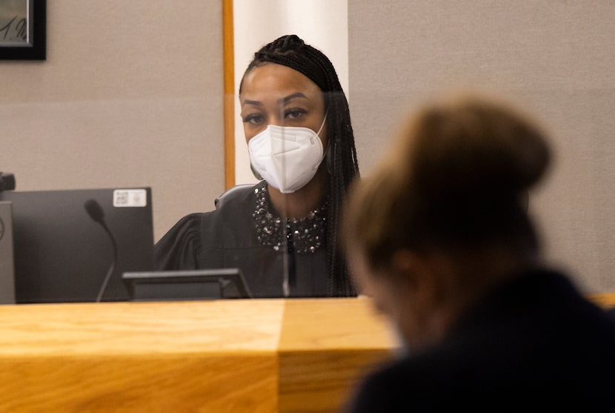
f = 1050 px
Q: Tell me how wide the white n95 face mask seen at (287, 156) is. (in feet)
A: about 0.4 feet
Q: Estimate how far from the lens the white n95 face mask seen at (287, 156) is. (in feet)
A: about 5.6 feet
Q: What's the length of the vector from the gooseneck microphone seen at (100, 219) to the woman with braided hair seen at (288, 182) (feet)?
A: about 1.1 feet
